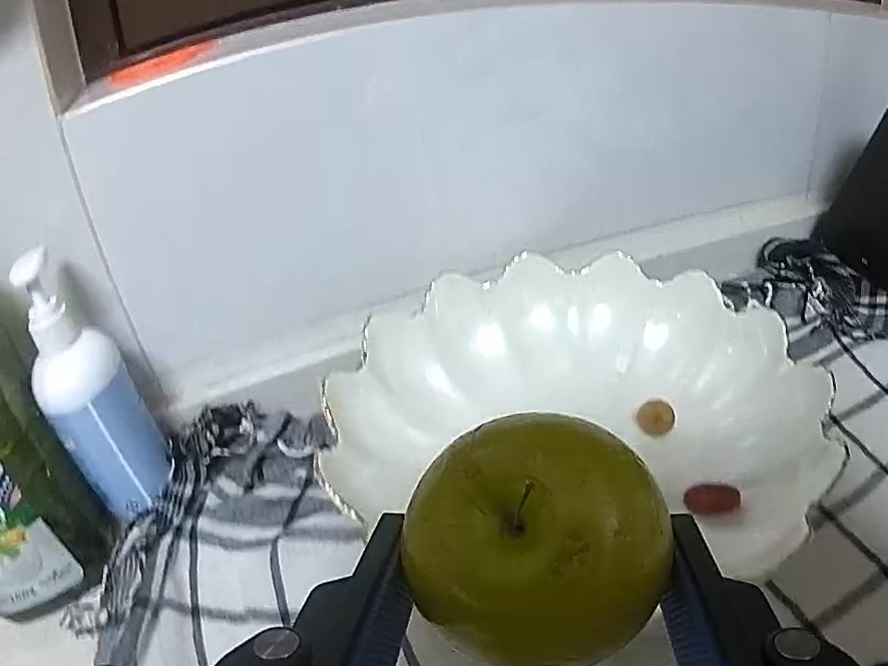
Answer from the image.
Q: Compared with the spot now at the image centre, does the white scalloped bowl at (605, 338) slip out of the picture earlier or later when the camera turns right?
A: later
Q: Would someone who claims the white scalloped bowl at (605, 338) lies right of the image centre be mistaken?
A: no
